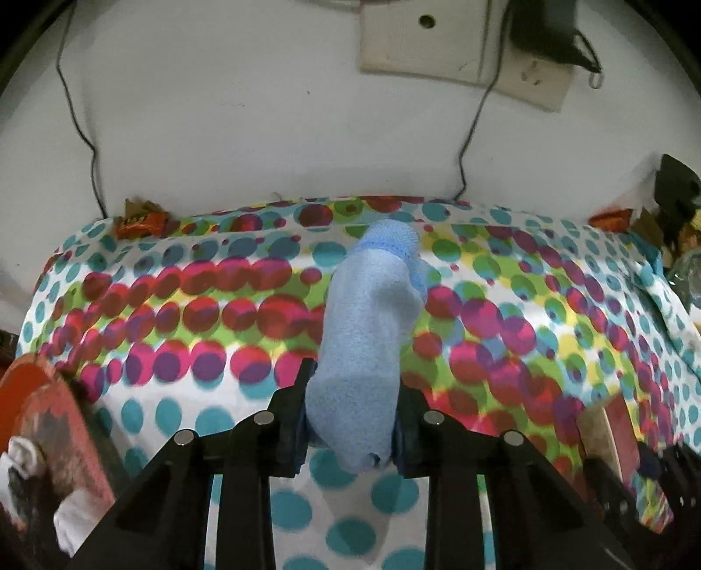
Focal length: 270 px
Please determine whether point (x=291, y=165) is closer to the camera than point (x=289, y=449).
Answer:
No.
Seen from the camera, which is farther off, point (x=243, y=432) or point (x=376, y=244)?
Answer:
Point (x=376, y=244).
Roughly how far is point (x=226, y=289) from point (x=350, y=340) in the actual scene?
Answer:
129 millimetres.
